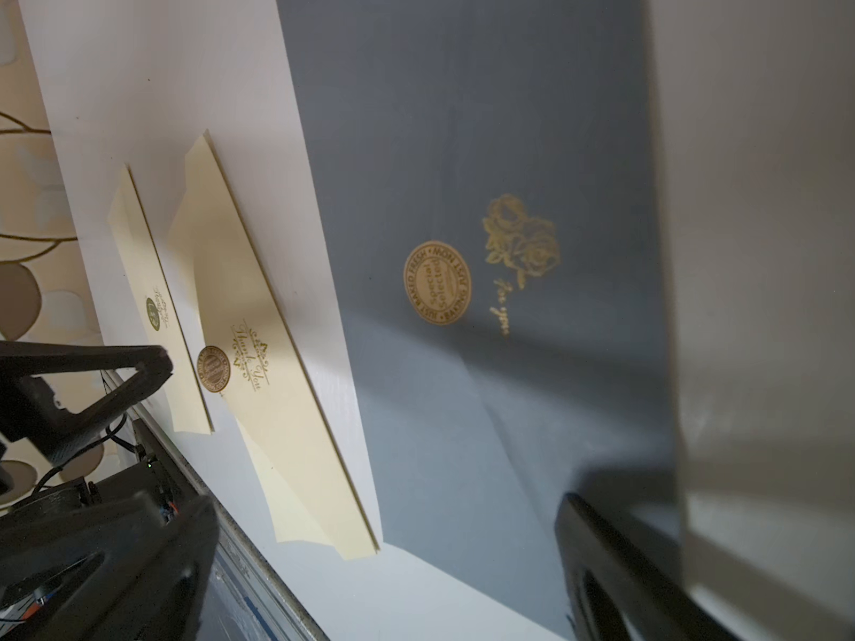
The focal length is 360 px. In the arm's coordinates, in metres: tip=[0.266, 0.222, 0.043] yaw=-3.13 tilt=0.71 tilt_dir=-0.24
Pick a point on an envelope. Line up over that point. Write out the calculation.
Envelope: at (315, 506)
Going straight down, the gripper lands at: (461, 441)
Offset right in the image: about -0.090 m
Offset up in the image: about -0.085 m
Image right, in the arm's axes = (cos(yaw), sin(yaw)) = (cos(-3.13), sin(-3.13)) = (-1.000, -0.012)
Image up, in the arm's axes = (-sin(yaw), cos(yaw)) = (0.012, -1.000)
Move = offset right * image right + offset up * image up = -0.090 * (-1.000, -0.012) + (-0.085) * (0.012, -1.000) = (0.089, 0.086) m
New position = tip + move = (0.266, 0.222) + (0.089, 0.086) = (0.355, 0.308) m
Length of the move = sqrt(0.089^2 + 0.086^2) = 0.124 m
Already lined up (within 0.02 m)? 0.124 >= 0.02, so no
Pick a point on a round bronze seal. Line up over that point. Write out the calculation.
Round bronze seal: at (215, 368)
Going straight down, the gripper lands at: (461, 441)
Offset right in the image: about -0.198 m
Offset up in the image: about -0.037 m (measured in the arm's xy plane; from this camera angle, the point appears above the landing spot)
Image right, in the arm's axes = (cos(yaw), sin(yaw)) = (cos(-3.13), sin(-3.13)) = (-1.000, -0.012)
Image up, in the arm's axes = (-sin(yaw), cos(yaw)) = (0.012, -1.000)
Move = offset right * image right + offset up * image up = -0.198 * (-1.000, -0.012) + (-0.037) * (0.012, -1.000) = (0.198, 0.039) m
New position = tip + move = (0.266, 0.222) + (0.198, 0.039) = (0.464, 0.261) m
Length of the move = sqrt(0.198^2 + 0.039^2) = 0.202 m
Already lined up (within 0.02 m)? 0.202 >= 0.02, so no
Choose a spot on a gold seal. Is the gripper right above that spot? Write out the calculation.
Gold seal: at (435, 274)
Going straight down, the gripper lands at: (461, 441)
Offset right in the image: about -0.012 m
Offset up in the image: about 0.054 m
Image right, in the arm's axes = (cos(yaw), sin(yaw)) = (cos(-3.13), sin(-3.13)) = (-1.000, -0.012)
Image up, in the arm's axes = (-sin(yaw), cos(yaw)) = (0.012, -1.000)
Move = offset right * image right + offset up * image up = -0.012 * (-1.000, -0.012) + 0.054 * (0.012, -1.000) = (0.013, -0.054) m
New position = tip + move = (0.266, 0.222) + (0.013, -0.054) = (0.279, 0.168) m
Length of the move = sqrt(0.013^2 + (-0.054)^2) = 0.056 m
Lined up (within 0.02 m)? 0.056 >= 0.02, so no
